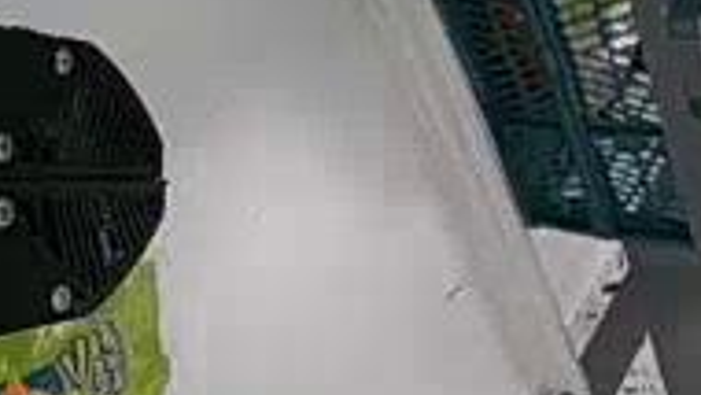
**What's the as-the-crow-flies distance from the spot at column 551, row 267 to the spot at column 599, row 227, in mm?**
Around 110 mm.

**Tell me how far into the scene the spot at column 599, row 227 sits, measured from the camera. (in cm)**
Around 48.7 cm.

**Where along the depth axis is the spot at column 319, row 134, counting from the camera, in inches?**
Around 15.8 in.

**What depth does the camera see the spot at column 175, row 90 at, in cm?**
Around 33.8 cm.

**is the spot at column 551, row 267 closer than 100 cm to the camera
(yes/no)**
Yes.

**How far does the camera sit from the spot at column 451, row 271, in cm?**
Around 49.7 cm.

